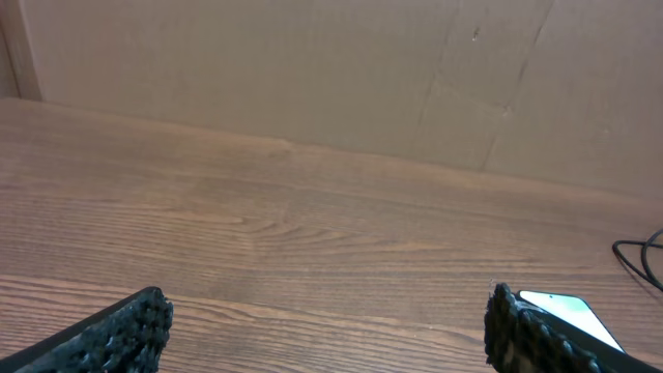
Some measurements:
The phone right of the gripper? yes
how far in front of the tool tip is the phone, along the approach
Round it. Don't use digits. nineteen centimetres
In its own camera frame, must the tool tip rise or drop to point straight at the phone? down
